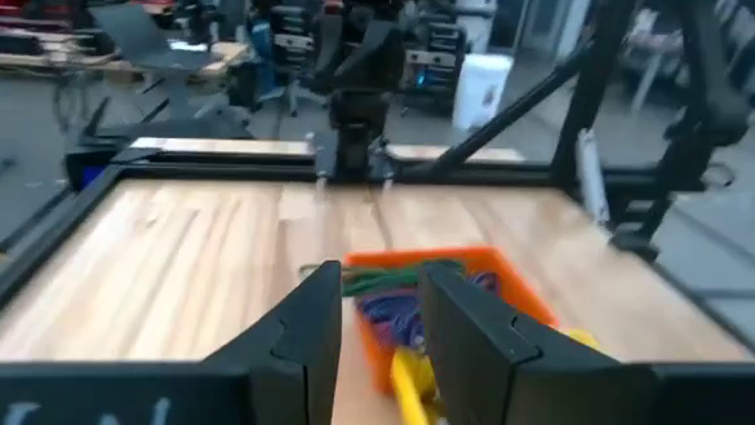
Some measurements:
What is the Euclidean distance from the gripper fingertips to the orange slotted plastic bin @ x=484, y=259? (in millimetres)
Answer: About 327 mm.
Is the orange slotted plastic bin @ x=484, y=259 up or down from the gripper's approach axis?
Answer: Down.
